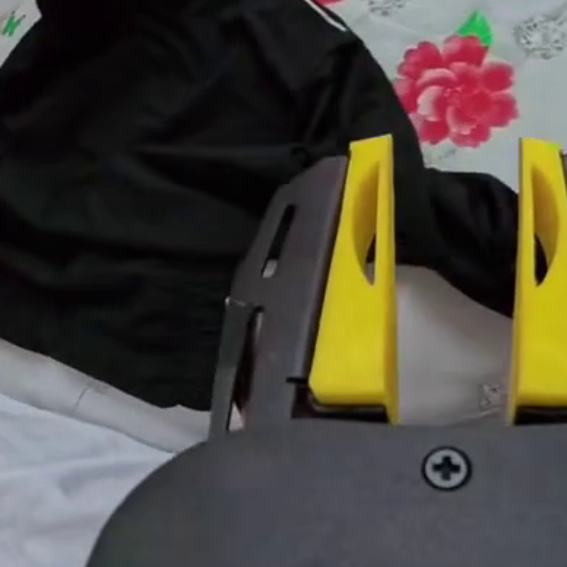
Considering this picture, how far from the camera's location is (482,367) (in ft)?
0.948

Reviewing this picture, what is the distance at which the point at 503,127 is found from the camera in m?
0.267

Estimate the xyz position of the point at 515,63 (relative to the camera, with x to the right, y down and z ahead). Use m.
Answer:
(0.181, -0.173, 0.258)

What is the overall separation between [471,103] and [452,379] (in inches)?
8.69

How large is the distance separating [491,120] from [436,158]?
0.181 ft

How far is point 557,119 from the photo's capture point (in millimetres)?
247

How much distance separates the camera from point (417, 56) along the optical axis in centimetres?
29.2

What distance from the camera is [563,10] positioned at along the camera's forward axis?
23.4 cm

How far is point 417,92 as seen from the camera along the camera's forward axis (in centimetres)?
29.4

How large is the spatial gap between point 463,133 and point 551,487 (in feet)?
0.971

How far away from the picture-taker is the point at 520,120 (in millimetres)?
259

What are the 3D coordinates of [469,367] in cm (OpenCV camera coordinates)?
(13.4, 7.0, 29.3)

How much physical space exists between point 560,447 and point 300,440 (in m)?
0.036

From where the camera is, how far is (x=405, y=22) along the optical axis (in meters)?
0.294

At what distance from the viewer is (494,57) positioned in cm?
26.5

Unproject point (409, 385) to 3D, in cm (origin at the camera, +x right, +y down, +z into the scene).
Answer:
(9.2, 8.2, 31.4)
